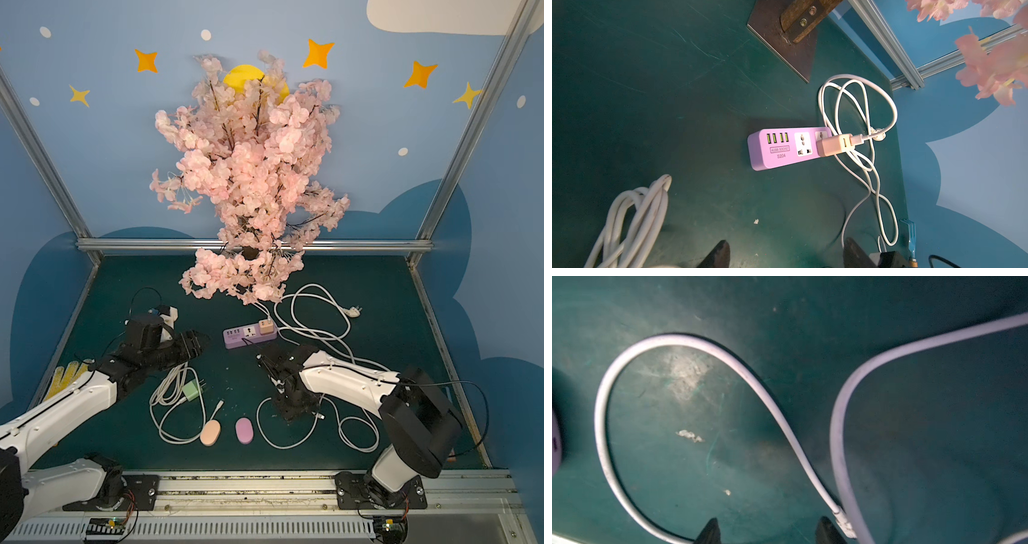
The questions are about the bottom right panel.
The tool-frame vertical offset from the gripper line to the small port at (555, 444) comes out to 0.029 m up.
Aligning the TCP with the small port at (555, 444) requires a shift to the left.
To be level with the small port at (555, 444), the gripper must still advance 0.025 m.
